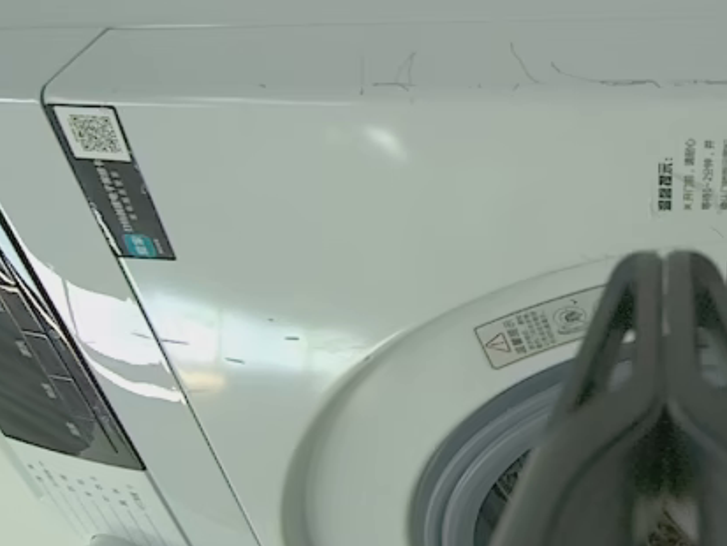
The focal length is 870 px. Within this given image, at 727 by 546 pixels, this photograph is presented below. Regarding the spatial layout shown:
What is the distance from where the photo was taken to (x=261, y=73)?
0.32m

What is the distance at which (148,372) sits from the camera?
0.42 m

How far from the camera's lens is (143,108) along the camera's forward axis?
32.1 centimetres

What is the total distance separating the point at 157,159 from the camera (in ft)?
1.10

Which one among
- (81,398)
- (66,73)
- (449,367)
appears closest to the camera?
(66,73)

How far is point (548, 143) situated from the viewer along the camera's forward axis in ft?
0.94

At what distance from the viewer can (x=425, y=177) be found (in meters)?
0.31

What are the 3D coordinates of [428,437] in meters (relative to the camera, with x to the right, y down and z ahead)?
(0.031, 0.078, 0.430)

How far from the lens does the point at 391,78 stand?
0.975 ft

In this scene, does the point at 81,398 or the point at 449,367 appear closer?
the point at 449,367

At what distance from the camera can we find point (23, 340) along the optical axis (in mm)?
439

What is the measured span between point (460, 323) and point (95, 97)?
156 mm

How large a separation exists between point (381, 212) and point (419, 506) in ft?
0.67

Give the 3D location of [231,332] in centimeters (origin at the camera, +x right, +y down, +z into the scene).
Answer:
(-5.0, 2.3, 38.5)

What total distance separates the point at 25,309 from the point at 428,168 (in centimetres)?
19.9

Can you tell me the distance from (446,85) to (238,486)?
0.25 m

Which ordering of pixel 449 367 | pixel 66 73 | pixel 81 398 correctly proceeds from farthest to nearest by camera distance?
pixel 81 398 → pixel 449 367 → pixel 66 73

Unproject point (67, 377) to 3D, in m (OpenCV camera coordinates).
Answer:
(-0.125, 0.045, 0.446)

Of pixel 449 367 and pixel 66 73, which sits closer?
pixel 66 73

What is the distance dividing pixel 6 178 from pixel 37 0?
78 mm

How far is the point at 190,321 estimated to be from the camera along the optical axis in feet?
1.27

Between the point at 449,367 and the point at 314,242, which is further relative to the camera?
the point at 449,367

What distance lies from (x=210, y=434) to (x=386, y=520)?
0.351 feet
